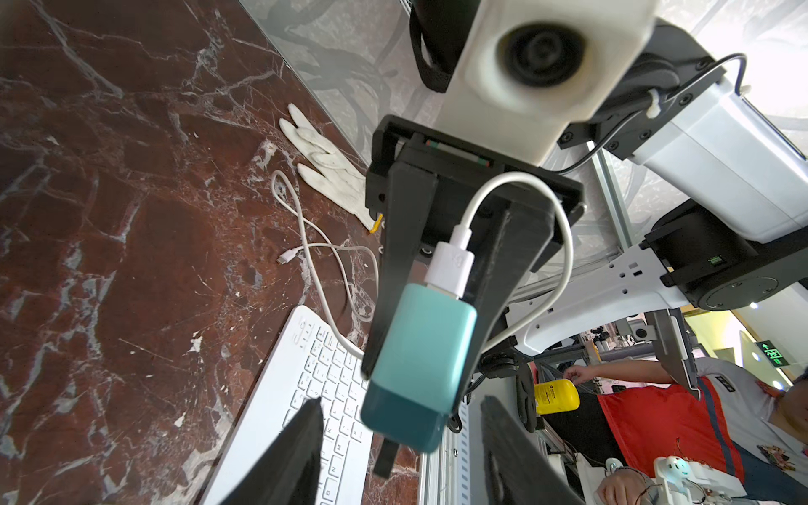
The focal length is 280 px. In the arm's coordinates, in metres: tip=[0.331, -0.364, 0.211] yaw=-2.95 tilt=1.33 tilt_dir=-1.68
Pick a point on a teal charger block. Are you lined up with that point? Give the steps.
Teal charger block: pixel (416, 377)
Going straight down, the gripper lands at: (402, 411)
Error right in the picture ~ -0.010 m (as if seen from straight overhead; perspective puts the point's pixel right of the landing spot)
Error up in the picture ~ 0.005 m
Picture right, in the arm's axes = (cos(yaw), sin(yaw)) = (cos(-2.95), sin(-2.95)) = (-0.982, -0.190)
Picture up, in the arm's axes = (-sin(yaw), cos(yaw)) = (0.190, -0.982)
Move = error right * picture right + error up * picture up = -0.010 * (-0.982, -0.190) + 0.005 * (0.190, -0.982) = (0.011, -0.003) m
New position = tip + move = (0.331, -0.364) + (0.011, -0.003) = (0.342, -0.367) m
Distance to move = sqrt(0.011**2 + (-0.003)**2) = 0.011 m
Lined up (within 0.02 m)? 0.011 < 0.02, so yes
